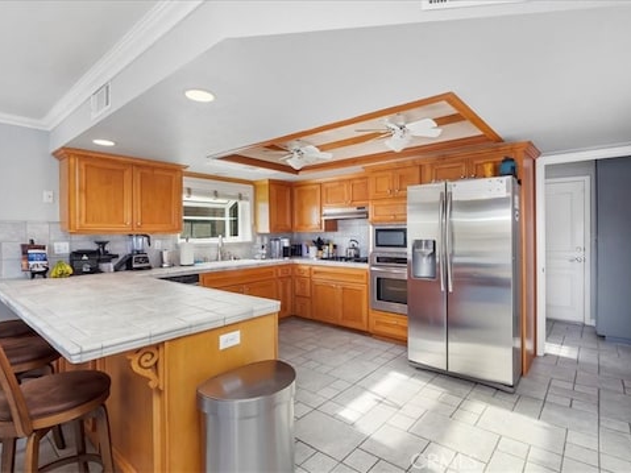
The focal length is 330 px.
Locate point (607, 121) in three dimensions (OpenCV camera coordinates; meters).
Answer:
(2.23, -0.87, 2.35)

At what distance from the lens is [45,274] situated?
3.48 metres

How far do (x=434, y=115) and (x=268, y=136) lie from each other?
1.40 metres

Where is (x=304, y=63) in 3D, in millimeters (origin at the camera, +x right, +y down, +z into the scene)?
(-42, -835, 1620)

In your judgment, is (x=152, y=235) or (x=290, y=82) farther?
(x=152, y=235)

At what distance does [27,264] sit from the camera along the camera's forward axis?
3346mm

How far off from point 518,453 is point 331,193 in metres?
3.85

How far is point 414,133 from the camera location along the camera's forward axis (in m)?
2.58

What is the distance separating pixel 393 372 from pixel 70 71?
3.56 meters

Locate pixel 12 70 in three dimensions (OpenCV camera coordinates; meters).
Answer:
(-2.05, -1.13, 2.47)

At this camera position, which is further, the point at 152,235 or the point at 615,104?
the point at 152,235

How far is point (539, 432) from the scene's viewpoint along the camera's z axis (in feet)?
6.97

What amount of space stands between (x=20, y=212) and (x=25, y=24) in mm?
2206

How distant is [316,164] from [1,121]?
312 cm

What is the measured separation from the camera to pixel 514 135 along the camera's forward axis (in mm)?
2710

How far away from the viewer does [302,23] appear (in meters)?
1.34

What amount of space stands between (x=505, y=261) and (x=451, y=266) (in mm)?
457

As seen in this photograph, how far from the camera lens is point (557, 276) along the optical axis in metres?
4.56

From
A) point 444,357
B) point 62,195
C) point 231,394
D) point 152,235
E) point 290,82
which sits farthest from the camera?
point 152,235

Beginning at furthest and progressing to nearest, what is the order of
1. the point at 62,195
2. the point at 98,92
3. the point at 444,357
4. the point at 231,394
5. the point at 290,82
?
the point at 62,195 → the point at 444,357 → the point at 98,92 → the point at 290,82 → the point at 231,394

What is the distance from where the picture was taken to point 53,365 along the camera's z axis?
9.29ft

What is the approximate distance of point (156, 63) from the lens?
1864 millimetres

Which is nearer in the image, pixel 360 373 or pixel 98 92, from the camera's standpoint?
pixel 98 92
